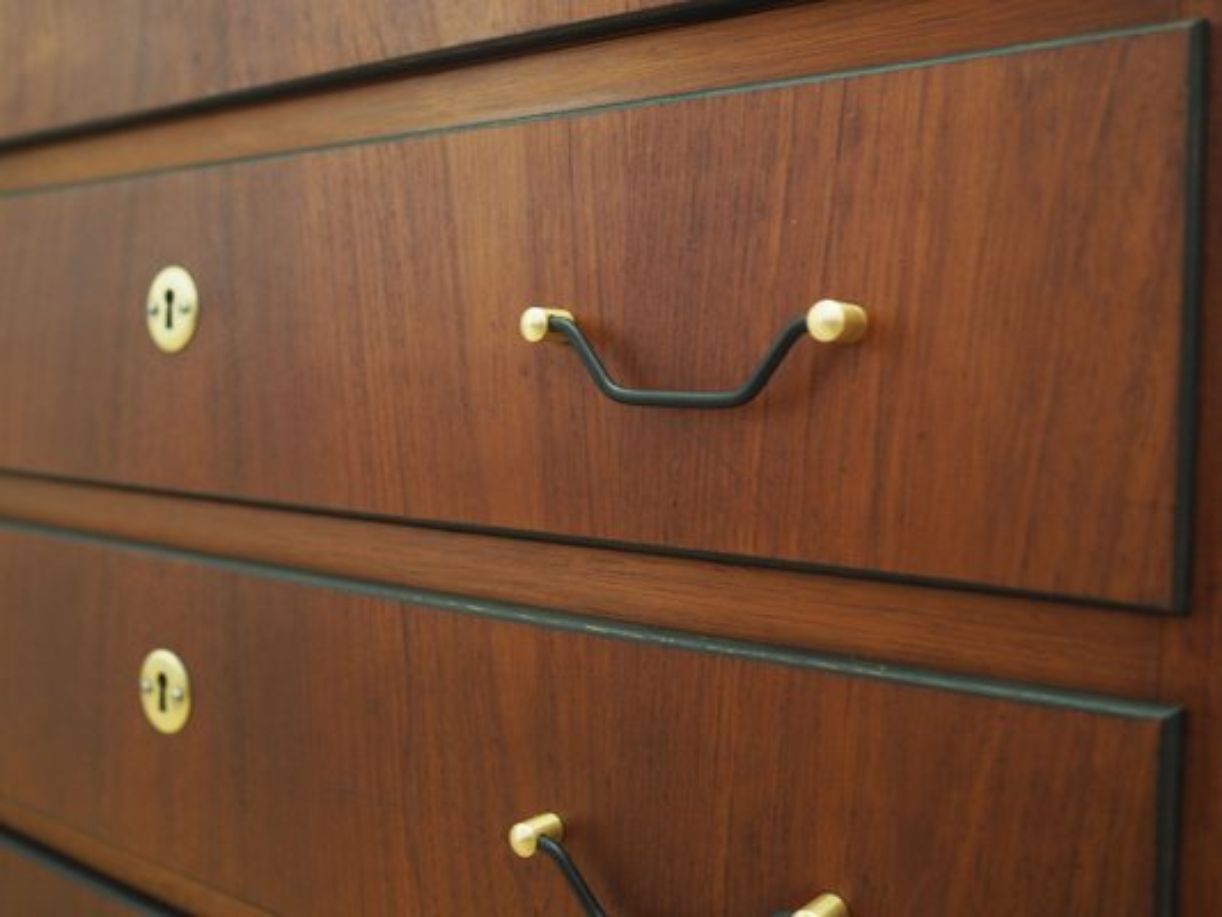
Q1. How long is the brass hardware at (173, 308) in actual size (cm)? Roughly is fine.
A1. 4 cm.

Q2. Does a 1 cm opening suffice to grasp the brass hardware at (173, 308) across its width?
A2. No.

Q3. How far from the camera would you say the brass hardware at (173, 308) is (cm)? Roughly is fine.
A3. 85 cm.

